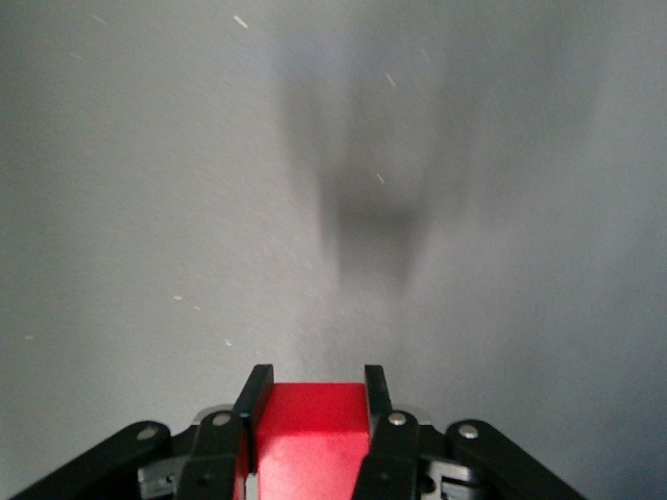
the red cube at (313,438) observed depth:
4.6 inches.
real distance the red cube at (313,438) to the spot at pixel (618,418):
8.5 inches.
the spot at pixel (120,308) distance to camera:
9.2 inches.
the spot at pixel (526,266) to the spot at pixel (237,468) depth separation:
4.5 inches.
